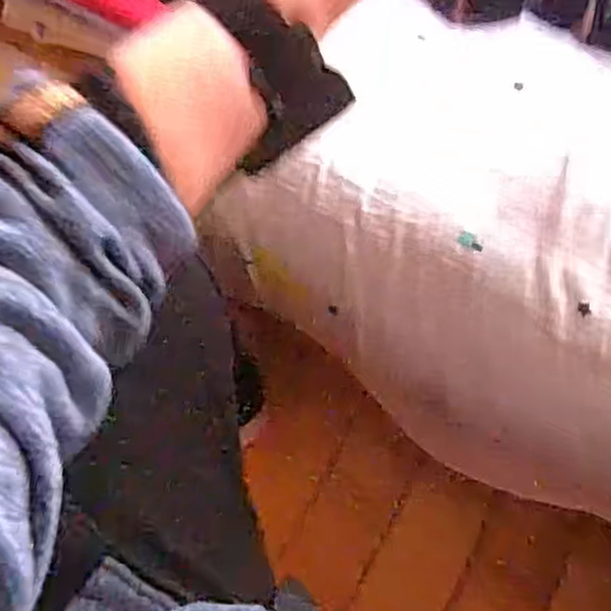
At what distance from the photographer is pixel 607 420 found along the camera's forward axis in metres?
0.574

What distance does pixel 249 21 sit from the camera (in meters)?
0.322

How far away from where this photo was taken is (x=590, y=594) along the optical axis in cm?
82.8

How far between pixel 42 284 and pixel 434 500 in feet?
2.328

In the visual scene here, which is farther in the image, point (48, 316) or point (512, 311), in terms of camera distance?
point (512, 311)

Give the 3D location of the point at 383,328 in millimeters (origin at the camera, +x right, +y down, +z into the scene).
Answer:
(61, 16, 607)

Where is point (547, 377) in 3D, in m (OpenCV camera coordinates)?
(0.176, 0.050, 0.570)

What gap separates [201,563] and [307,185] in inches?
10.62

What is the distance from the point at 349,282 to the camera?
1.965 feet

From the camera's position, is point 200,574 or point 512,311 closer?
point 200,574

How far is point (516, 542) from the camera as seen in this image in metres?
0.870

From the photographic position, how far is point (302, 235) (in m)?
0.601

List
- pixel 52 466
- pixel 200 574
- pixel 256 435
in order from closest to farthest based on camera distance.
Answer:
1. pixel 52 466
2. pixel 200 574
3. pixel 256 435

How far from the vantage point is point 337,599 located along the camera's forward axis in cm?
91.5

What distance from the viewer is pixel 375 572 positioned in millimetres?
916

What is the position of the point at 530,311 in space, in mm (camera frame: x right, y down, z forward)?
(163, 3, 561)

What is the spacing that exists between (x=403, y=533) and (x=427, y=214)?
467 millimetres

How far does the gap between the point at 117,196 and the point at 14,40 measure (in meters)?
0.414

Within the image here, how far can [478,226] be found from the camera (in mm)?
576

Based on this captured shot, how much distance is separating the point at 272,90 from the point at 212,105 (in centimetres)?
3.4

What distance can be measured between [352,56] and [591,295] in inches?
10.66

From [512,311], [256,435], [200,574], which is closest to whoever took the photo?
[200,574]
